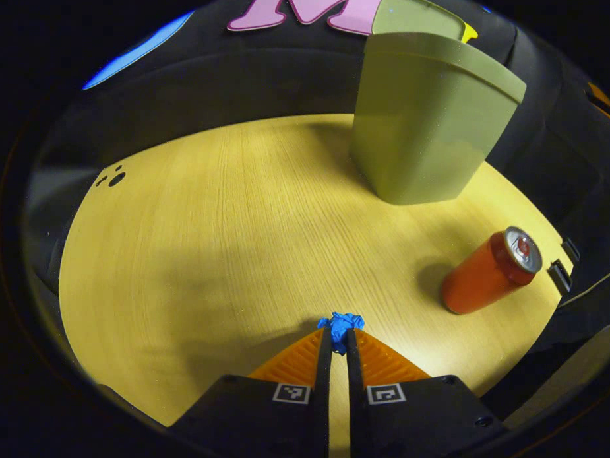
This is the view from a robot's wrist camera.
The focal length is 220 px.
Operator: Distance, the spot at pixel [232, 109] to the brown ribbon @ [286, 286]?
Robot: No brown ribbon in this image
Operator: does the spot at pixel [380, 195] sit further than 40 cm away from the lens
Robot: No
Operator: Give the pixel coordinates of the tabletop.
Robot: [209, 245]
